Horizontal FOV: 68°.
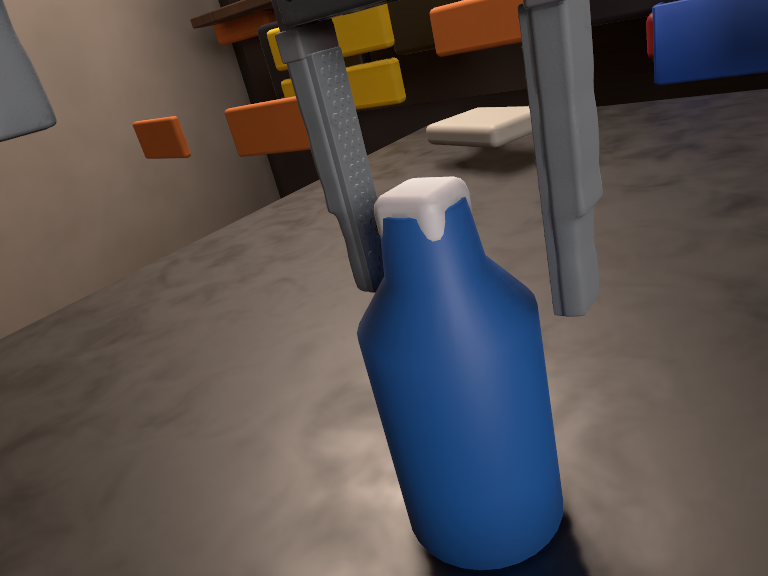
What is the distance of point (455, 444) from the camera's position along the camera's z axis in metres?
0.20

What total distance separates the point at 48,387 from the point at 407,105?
150.4 centimetres

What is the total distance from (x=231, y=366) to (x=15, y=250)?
4.969ft

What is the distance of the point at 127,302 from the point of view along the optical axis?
0.62 metres

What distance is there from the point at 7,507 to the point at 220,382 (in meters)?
0.14

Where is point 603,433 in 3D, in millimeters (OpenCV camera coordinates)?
(109, 72, 284)

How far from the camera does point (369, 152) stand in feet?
6.44

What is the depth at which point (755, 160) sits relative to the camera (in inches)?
22.58

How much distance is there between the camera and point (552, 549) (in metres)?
0.23

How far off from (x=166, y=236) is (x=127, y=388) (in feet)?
5.42

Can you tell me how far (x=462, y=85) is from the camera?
1.53 metres

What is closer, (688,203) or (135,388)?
(135,388)

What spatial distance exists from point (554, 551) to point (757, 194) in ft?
1.36

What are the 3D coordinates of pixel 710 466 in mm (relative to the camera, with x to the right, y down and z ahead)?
(144, 79, 252)

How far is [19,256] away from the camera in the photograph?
5.347 feet

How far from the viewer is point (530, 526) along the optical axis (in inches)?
8.90

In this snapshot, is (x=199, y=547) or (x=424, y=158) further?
(x=424, y=158)

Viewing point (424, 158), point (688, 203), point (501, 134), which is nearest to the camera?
point (688, 203)

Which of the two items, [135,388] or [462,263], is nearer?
[462,263]

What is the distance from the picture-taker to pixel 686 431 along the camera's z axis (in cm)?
27.3

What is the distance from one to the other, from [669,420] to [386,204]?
0.19 meters

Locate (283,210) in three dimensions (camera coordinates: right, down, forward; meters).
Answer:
(-0.144, -0.111, 0.820)

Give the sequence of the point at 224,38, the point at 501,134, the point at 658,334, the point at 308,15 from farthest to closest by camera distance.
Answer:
1. the point at 224,38
2. the point at 501,134
3. the point at 658,334
4. the point at 308,15
